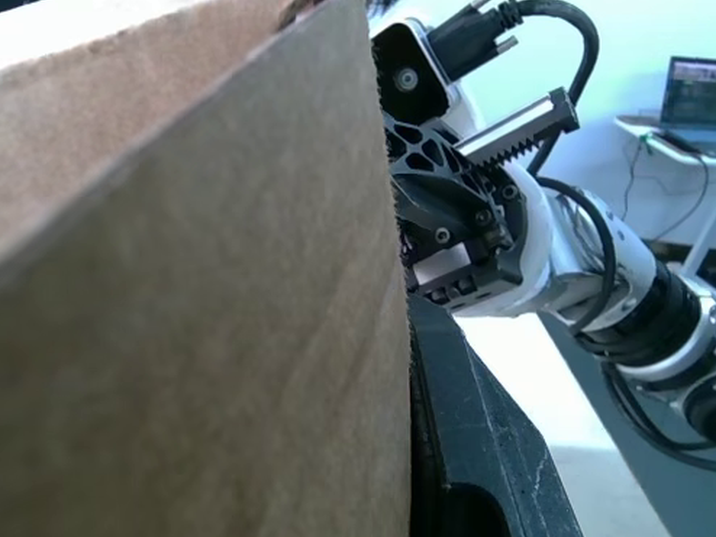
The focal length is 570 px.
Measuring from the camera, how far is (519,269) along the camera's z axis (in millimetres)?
196

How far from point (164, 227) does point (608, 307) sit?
0.304 metres

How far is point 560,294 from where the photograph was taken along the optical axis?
0.931 feet

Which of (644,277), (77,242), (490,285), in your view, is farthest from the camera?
(644,277)

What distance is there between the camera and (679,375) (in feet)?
1.101

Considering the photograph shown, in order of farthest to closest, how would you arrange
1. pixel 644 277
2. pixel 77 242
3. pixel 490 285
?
pixel 644 277 > pixel 490 285 > pixel 77 242

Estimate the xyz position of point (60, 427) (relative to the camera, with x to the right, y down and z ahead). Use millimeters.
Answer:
(-21, 11, 39)

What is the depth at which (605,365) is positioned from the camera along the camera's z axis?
366 mm

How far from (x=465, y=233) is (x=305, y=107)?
0.131m

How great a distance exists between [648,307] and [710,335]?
0.043m

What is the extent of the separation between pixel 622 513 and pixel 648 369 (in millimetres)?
84

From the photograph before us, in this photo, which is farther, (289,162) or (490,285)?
(490,285)

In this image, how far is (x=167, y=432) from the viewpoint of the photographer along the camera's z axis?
0.045 meters

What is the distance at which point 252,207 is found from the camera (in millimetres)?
51

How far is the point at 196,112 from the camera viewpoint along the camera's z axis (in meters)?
0.046

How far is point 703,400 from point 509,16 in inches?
10.06

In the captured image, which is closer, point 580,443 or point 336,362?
point 336,362

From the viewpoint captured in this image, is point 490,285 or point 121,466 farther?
point 490,285

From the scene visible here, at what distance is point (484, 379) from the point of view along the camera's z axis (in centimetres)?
7.1

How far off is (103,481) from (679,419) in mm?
413

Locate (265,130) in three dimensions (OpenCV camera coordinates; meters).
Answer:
(-0.008, -0.012, 0.051)

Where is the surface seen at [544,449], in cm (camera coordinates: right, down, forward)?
(2.1, 2.1, 6.6)

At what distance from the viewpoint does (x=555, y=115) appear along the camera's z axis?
172mm
